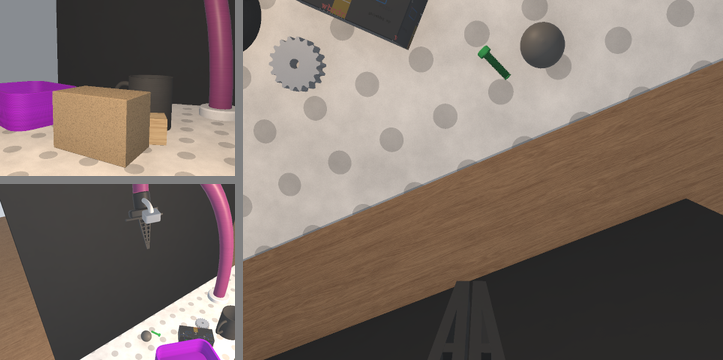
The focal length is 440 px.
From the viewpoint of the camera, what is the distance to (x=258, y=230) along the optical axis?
0.463 meters

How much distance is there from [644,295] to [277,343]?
1.085 m

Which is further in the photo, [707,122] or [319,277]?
[319,277]

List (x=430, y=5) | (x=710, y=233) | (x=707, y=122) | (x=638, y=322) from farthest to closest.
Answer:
(x=707, y=122), (x=710, y=233), (x=638, y=322), (x=430, y=5)

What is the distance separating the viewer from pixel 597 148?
3.792ft

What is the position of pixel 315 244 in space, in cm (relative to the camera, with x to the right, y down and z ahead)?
(-47.7, 18.4, 125.9)

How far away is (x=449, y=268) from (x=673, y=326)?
71.0cm

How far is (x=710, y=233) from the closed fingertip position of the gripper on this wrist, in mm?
882

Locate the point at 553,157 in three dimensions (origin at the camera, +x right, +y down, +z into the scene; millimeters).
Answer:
(185, -58, 1169)

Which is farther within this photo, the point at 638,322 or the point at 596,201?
the point at 596,201

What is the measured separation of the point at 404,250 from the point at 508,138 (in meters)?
0.879

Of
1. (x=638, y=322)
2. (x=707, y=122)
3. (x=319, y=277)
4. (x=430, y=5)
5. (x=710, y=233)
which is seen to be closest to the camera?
(x=430, y=5)

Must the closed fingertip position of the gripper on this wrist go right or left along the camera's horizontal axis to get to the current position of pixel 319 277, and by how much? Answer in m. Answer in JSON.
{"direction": "left", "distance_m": 0.467}

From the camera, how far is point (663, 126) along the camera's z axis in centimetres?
113.4

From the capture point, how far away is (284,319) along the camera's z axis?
4.255 feet

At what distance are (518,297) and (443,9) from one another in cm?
69.7

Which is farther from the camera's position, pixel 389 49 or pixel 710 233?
pixel 710 233

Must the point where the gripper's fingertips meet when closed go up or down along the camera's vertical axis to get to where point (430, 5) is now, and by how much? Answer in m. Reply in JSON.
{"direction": "up", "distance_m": 0.197}

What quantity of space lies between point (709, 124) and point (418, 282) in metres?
0.879

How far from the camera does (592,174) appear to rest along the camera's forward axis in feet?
3.823

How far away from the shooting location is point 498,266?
121.9 centimetres

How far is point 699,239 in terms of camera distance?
0.868 meters

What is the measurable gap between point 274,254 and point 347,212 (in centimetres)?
96.0

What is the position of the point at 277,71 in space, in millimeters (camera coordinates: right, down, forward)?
(-198, -104, 426)

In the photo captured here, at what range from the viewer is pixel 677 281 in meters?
0.744

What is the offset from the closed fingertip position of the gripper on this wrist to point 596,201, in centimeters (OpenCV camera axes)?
(30.4, 2.5, 105.3)

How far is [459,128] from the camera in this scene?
43.1 cm
